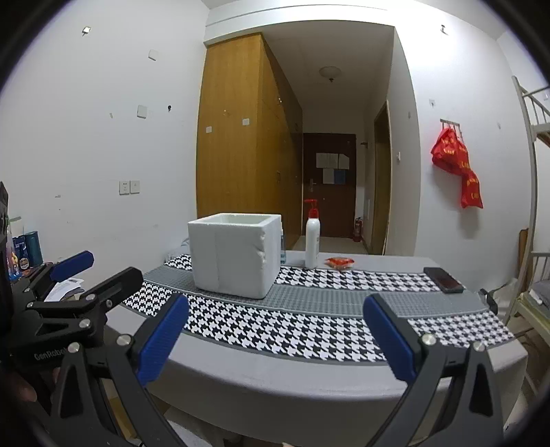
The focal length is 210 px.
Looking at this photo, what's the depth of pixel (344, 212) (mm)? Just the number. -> 3949
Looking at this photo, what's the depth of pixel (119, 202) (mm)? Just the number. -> 1029
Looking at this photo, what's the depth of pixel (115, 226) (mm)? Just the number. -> 1012
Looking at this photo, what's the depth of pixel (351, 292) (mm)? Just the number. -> 461
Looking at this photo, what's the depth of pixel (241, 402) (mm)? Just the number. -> 217
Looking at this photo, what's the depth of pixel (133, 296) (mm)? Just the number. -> 409
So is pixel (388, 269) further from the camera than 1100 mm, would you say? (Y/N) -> N
